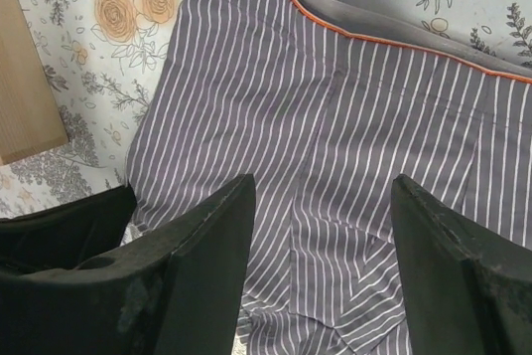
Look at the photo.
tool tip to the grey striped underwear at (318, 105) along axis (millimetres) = 89
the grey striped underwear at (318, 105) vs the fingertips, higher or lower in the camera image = higher
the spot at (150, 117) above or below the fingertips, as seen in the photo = above
